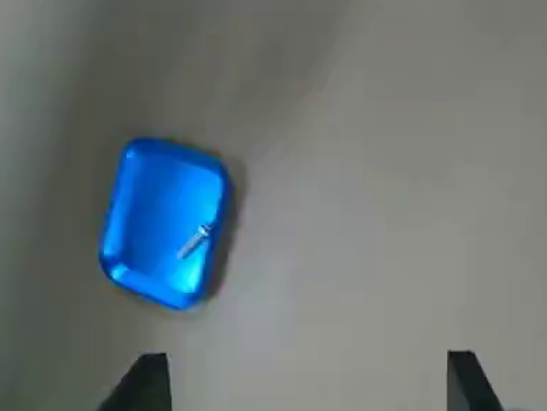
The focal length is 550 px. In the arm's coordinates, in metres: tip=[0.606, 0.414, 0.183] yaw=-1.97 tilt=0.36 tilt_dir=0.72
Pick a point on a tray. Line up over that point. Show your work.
Tray: pixel (168, 224)
Where the gripper would land: (426, 271)
Gap right in the picture ≈ -0.178 m
Gap up in the picture ≈ 0.027 m
Picture right, in the arm's axes = (cos(yaw), sin(yaw)) = (cos(-1.97), sin(-1.97)) = (-0.389, -0.921)
Picture up, in the arm's axes = (-sin(yaw), cos(yaw)) = (0.921, -0.389)
Move = gap right × picture right + gap up × picture up = -0.178 × (-0.389, -0.921) + 0.027 × (0.921, -0.389) = (0.094, 0.153) m
New position = tip + move = (0.606, 0.414) + (0.094, 0.153) = (0.700, 0.567) m
Length of the move = √(0.094² + 0.153²) = 0.180 m
Lined up already (within 0.02 m)? 0.180 ≥ 0.02, so no
